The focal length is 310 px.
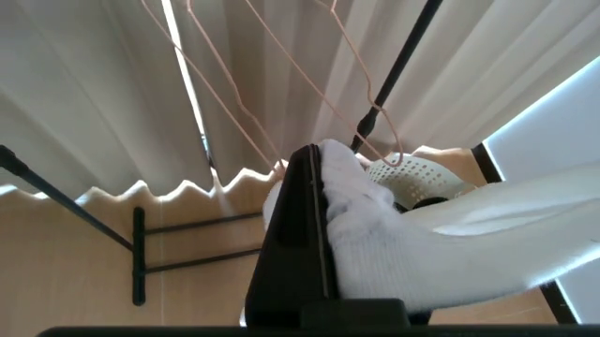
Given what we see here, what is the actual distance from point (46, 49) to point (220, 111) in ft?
1.440

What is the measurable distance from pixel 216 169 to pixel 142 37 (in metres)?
0.660

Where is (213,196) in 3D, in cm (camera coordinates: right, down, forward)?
(-39.6, 12.6, 142.7)

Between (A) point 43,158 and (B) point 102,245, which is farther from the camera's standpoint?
(B) point 102,245

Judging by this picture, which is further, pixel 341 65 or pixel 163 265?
pixel 163 265

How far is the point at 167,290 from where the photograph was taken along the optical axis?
1222 millimetres

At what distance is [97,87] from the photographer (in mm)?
746

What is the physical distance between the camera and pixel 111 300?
1182 mm

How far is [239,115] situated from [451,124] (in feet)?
3.186

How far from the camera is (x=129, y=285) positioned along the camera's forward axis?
3.987 ft

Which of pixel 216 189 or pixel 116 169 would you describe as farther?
pixel 216 189

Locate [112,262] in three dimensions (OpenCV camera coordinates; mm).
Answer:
(-761, 385, 1246)

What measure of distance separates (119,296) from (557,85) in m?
1.943

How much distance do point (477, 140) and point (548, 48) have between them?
663 millimetres

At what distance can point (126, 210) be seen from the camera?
1.345 meters

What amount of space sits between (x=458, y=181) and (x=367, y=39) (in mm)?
696

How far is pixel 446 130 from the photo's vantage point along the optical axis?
56.66 inches

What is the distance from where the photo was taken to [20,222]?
1.274 meters

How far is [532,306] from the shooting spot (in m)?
1.397

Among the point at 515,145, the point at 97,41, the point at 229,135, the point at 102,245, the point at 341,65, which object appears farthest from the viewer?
the point at 515,145

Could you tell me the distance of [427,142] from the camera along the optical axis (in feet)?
4.987

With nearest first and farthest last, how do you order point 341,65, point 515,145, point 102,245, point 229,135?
point 341,65, point 229,135, point 102,245, point 515,145

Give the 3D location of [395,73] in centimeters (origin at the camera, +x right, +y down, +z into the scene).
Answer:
(17.5, -17.4, 55.1)
